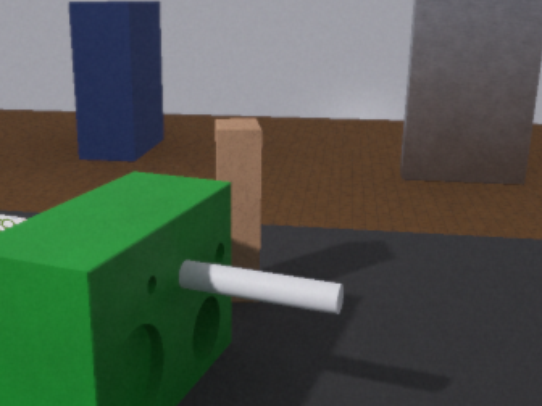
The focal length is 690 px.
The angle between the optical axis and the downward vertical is 73 deg.
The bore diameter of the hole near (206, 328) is 1 inch.
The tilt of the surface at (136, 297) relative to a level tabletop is 90 deg.
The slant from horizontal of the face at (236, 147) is 90 deg.
